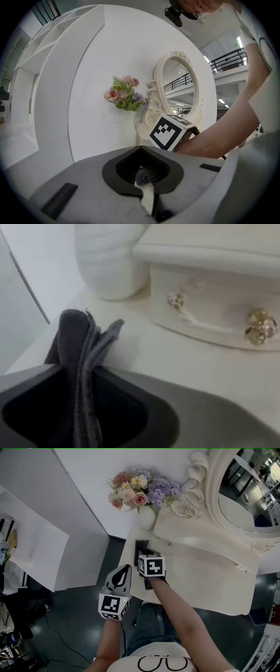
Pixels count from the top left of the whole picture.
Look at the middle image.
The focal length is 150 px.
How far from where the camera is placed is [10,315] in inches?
14.76

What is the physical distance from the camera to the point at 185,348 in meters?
0.15

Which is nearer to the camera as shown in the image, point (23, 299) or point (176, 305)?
point (176, 305)

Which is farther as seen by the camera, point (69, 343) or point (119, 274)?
point (119, 274)

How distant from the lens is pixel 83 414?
9.6cm

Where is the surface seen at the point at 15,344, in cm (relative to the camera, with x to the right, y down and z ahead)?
(-45.8, 6.6, 43.0)

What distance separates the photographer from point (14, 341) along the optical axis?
1.384ft

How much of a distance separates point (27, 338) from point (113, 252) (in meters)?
0.56

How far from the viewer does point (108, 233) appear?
12.2cm

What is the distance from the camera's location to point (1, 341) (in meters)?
0.37

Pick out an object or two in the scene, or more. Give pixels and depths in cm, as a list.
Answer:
- folded dark cloth (77, 354): 10.2 cm
- white vase (102, 228): 11.8 cm

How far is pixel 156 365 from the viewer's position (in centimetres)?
13.9

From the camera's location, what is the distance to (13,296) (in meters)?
0.36

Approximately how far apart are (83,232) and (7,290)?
0.44 meters

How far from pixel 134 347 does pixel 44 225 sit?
1.095 feet

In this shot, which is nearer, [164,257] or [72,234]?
[164,257]

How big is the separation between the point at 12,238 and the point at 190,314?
0.50 m

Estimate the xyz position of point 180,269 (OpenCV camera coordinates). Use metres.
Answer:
(0.031, -0.045, 0.102)
